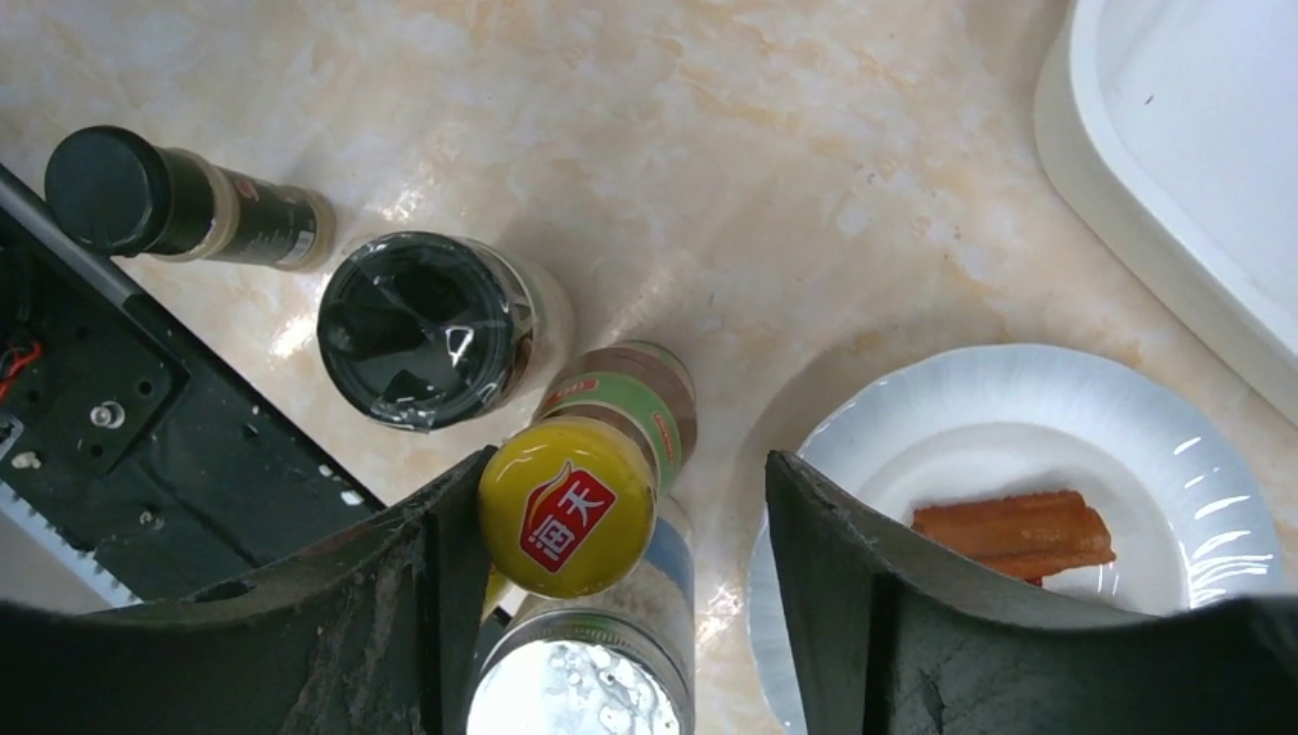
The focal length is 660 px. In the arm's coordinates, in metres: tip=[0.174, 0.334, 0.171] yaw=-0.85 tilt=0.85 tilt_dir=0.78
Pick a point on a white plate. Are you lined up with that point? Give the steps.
White plate: pixel (1007, 420)
Going straight down, the gripper lands at: (631, 463)
Gap right in the image ~ 0.143 m
Gap up in the image ~ -0.001 m
Image right, in the arm's axes = (cos(yaw), sin(yaw)) = (cos(-0.85), sin(-0.85)) = (0.660, -0.751)
Image up, in the arm's axes = (-sin(yaw), cos(yaw)) = (0.751, 0.660)
Move = gap right * image right + gap up * image up = 0.143 * (0.660, -0.751) + (-0.001) * (0.751, 0.660) = (0.094, -0.108) m
Target = tip + move = (0.174, 0.334) + (0.094, -0.108) = (0.268, 0.226) m
Distance to move = sqrt(0.094**2 + (-0.108)**2) = 0.143 m
Lined up (within 0.02 m)? 0.143 >= 0.02, so no
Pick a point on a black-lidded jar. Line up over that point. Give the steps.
Black-lidded jar: pixel (141, 198)
Going straight down, the gripper lands at: (631, 463)
Gap right in the image ~ -0.160 m
Gap up in the image ~ 0.073 m
Image right, in the arm's axes = (cos(yaw), sin(yaw)) = (cos(-0.85), sin(-0.85)) = (0.660, -0.751)
Image up, in the arm's axes = (-sin(yaw), cos(yaw)) = (0.751, 0.660)
Move = gap right * image right + gap up * image up = -0.160 * (0.660, -0.751) + 0.073 * (0.751, 0.660) = (-0.051, 0.168) m
Target = tip + move = (0.174, 0.334) + (-0.051, 0.168) = (0.123, 0.502) m
Distance to move = sqrt((-0.051)**2 + 0.168**2) = 0.176 m
Lined up to begin with (within 0.02 m)? 0.176 >= 0.02, so no
